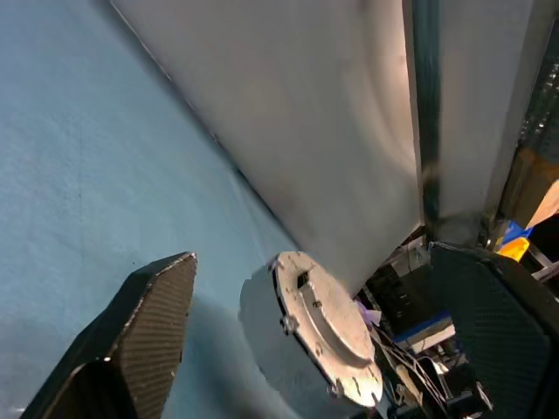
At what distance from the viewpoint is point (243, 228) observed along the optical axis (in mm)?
460

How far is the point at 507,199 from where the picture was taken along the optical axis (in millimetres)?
718

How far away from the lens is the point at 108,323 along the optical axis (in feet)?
0.216

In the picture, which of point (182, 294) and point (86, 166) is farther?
point (86, 166)

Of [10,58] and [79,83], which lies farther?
[79,83]

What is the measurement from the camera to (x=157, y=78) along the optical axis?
423mm

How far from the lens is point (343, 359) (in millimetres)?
157

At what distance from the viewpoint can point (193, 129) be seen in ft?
1.525

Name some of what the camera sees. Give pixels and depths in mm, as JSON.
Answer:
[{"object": "lid", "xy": [328, 326], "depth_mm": 155}]

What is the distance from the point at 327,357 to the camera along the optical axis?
5.80 inches

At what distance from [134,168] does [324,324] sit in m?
0.175

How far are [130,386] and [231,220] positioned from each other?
360 millimetres

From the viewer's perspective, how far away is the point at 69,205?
16.3 cm

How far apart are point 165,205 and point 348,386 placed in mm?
184

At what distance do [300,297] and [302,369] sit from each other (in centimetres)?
3.3

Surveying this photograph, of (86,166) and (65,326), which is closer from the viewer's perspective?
(65,326)

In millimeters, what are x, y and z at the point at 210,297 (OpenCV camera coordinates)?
(-51, 60, 249)

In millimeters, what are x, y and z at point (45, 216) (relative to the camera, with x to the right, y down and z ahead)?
(-101, 1, 146)
